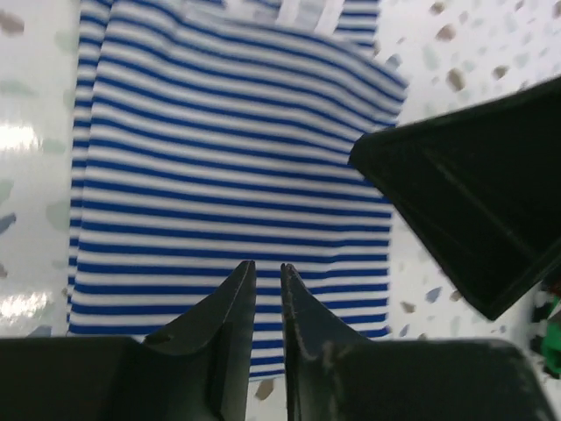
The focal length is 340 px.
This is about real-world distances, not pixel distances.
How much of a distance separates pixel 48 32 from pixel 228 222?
12.8 cm

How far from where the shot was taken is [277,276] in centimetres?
21.8

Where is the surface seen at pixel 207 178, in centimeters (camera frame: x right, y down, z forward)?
(-4.5, -2.0, 19.5)

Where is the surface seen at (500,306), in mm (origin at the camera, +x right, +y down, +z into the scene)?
(60, 26, 94)

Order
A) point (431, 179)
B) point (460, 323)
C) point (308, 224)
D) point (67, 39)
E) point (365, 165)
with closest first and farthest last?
1. point (431, 179)
2. point (365, 165)
3. point (67, 39)
4. point (308, 224)
5. point (460, 323)

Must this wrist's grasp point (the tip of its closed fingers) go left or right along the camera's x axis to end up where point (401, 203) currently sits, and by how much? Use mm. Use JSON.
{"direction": "right", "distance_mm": 50}

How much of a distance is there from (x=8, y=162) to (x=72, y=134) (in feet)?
0.10

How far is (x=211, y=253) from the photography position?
0.20 m

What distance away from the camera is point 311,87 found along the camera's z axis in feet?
0.71

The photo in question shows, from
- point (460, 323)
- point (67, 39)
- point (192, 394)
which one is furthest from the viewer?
point (460, 323)

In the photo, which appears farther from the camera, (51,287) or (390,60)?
(390,60)

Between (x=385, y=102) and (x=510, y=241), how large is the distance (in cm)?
17.3

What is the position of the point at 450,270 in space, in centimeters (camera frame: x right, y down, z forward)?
(5.1, 1.8, 10.6)

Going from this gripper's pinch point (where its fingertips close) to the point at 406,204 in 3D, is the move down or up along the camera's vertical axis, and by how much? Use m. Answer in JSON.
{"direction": "up", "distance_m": 0.028}

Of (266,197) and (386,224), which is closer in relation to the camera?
(266,197)

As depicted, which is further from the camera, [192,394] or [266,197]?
[266,197]

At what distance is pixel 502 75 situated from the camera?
314mm

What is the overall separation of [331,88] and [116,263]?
0.548 ft

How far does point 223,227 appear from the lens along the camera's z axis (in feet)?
0.66

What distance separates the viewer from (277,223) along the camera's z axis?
21.6cm

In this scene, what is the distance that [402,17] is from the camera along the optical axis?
0.841ft

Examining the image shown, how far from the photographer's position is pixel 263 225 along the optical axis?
212 millimetres

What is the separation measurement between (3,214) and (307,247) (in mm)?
164

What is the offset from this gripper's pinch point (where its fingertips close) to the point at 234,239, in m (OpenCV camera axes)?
(-0.023, -0.009, 0.057)

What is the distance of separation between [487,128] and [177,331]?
0.10 m

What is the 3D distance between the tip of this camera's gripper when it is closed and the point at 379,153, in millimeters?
67

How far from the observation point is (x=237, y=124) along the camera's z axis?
0.20 m
